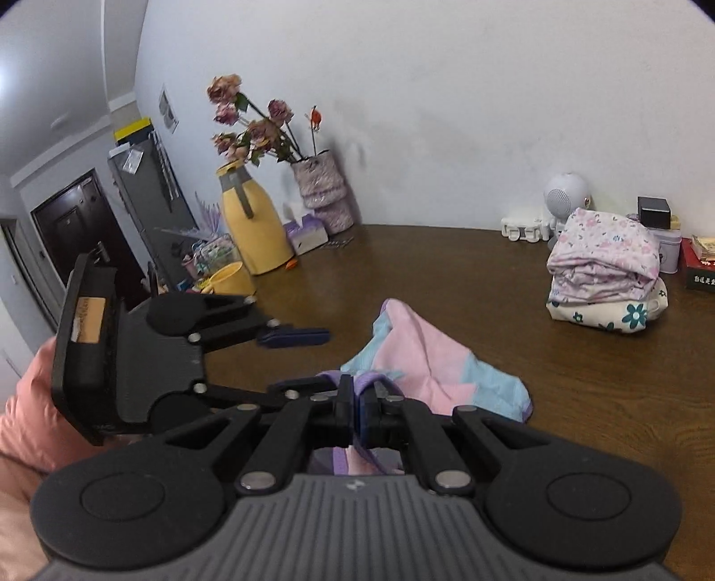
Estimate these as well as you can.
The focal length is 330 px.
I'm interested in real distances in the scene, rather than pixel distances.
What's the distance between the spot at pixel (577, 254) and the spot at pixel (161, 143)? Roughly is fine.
About 3326 millimeters.
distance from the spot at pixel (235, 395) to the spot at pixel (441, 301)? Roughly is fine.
About 373 millimeters.
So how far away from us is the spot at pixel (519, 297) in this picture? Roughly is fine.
About 444 millimeters.
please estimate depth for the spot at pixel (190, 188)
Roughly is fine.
About 2469 millimeters.
